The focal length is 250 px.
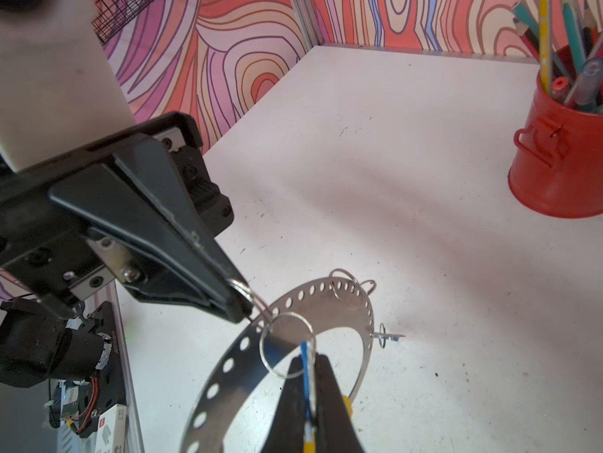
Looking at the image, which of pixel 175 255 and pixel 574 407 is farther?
pixel 574 407

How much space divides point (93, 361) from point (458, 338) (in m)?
0.489

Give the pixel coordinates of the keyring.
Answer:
(313, 341)

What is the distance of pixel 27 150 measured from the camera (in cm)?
10.0

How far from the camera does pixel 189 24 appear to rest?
542mm

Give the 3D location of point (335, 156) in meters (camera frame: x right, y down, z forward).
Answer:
(0.057, -0.111, 0.429)

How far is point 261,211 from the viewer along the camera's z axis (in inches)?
17.21

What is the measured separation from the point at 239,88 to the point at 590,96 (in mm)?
659

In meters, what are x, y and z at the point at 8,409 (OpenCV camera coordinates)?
(-0.515, 0.301, 0.450)

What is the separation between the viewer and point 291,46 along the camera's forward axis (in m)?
0.685

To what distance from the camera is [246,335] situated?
0.309 feet

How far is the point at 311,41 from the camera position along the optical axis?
0.690 m

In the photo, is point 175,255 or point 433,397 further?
point 433,397

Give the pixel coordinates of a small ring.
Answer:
(239, 287)

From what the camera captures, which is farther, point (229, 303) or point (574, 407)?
point (574, 407)

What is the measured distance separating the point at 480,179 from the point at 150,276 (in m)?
0.348

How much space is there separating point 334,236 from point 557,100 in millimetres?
242

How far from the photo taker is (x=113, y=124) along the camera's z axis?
120mm

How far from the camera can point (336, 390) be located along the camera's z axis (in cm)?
7.4
